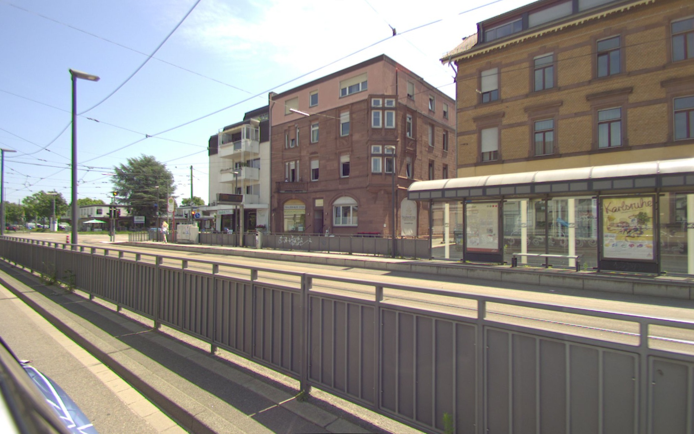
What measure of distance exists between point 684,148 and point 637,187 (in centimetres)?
1189

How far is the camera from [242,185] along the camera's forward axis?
132 ft

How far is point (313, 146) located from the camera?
3281 cm

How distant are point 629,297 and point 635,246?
2.57 m

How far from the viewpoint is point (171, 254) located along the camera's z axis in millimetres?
22805

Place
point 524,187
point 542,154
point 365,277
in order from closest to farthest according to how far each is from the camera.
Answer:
point 524,187 < point 365,277 < point 542,154

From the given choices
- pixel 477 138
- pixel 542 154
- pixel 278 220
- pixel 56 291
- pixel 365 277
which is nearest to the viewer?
pixel 56 291

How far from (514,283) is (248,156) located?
32994 mm

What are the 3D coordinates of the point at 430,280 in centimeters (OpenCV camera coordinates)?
(278, 197, 1126)

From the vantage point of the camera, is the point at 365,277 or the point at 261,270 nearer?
the point at 365,277

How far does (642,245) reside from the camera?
1009 cm

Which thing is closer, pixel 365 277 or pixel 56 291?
pixel 56 291

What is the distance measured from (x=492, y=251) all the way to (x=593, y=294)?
13.5 ft

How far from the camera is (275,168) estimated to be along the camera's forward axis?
3635 centimetres

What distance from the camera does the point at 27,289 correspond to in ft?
26.5

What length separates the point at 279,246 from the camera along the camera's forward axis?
2054cm

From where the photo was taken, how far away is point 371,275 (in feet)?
41.5

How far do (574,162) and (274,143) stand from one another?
26008 mm

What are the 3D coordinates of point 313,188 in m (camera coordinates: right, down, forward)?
(-2.59, -2.42, 32.82)

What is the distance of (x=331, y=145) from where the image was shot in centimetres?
3121

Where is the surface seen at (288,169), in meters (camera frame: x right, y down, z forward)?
(-5.18, -4.37, 35.11)

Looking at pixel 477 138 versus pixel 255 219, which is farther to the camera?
pixel 255 219

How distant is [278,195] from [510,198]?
78.5 ft
